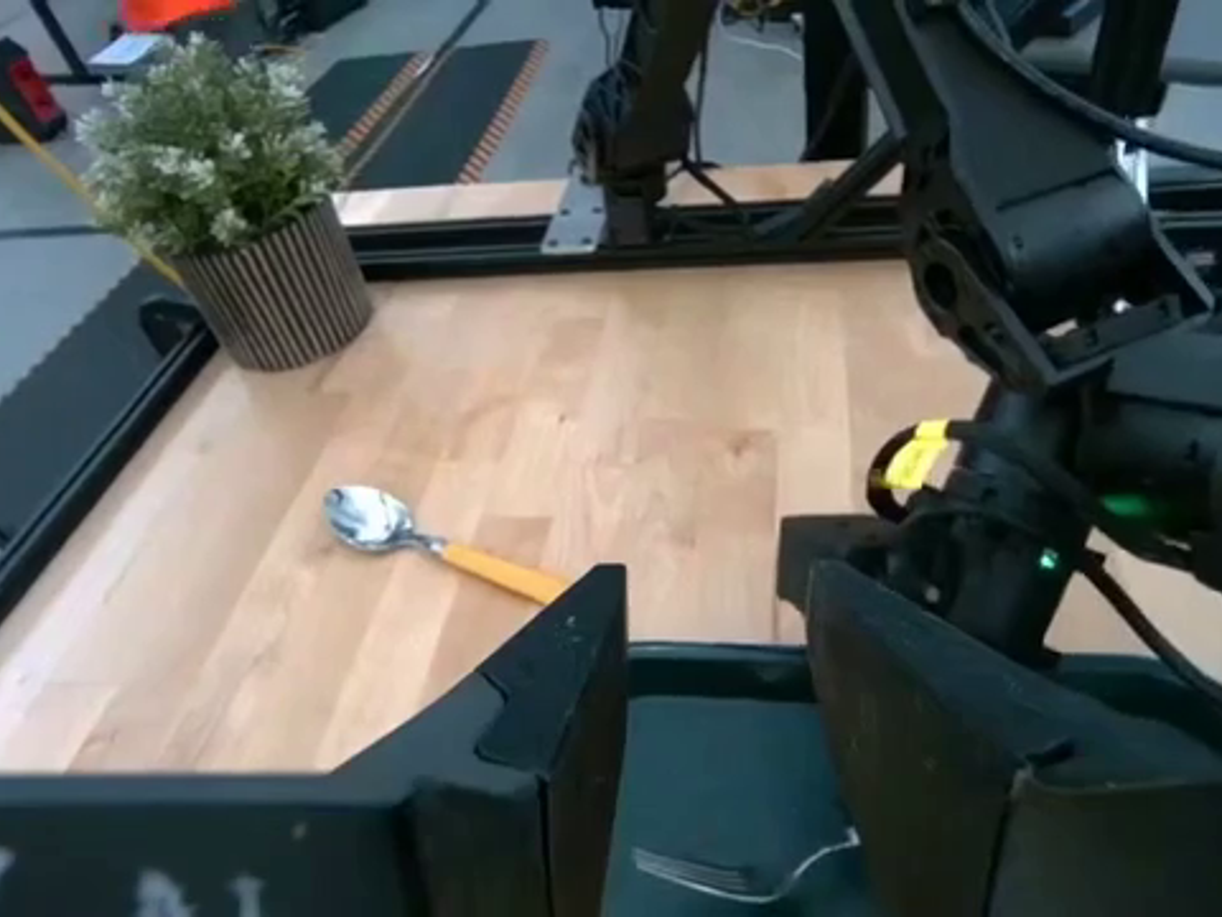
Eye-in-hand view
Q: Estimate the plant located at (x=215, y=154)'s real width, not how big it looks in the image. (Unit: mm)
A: 162mm
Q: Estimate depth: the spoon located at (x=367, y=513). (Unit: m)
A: 0.521m
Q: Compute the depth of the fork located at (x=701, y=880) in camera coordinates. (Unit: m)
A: 0.359m
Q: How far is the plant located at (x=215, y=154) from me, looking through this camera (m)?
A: 0.559m
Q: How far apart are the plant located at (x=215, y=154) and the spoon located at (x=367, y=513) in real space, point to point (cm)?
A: 27.3cm
